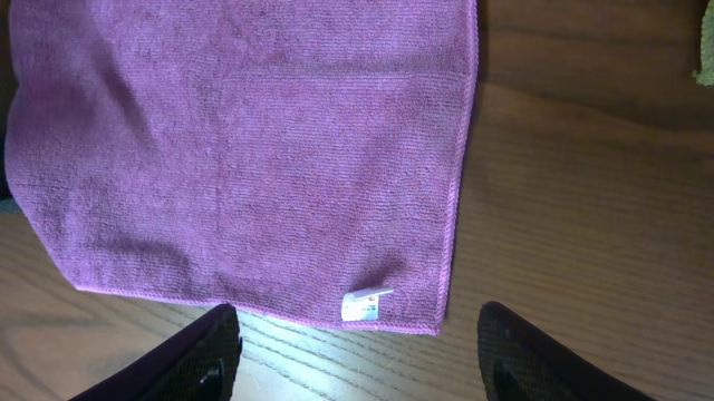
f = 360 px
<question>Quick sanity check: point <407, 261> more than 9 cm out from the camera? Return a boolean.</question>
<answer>True</answer>
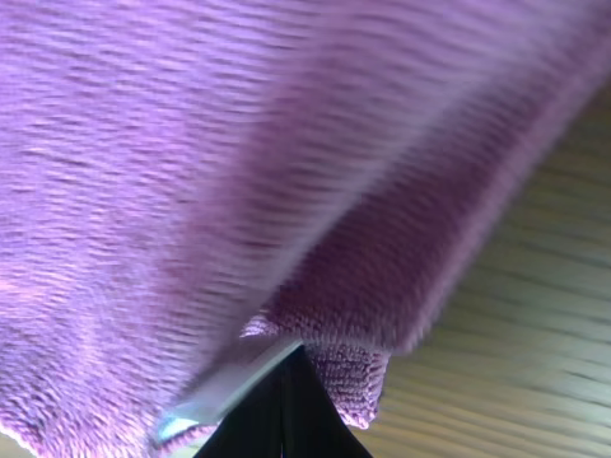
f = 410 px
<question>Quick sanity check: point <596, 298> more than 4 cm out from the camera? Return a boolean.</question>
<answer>True</answer>
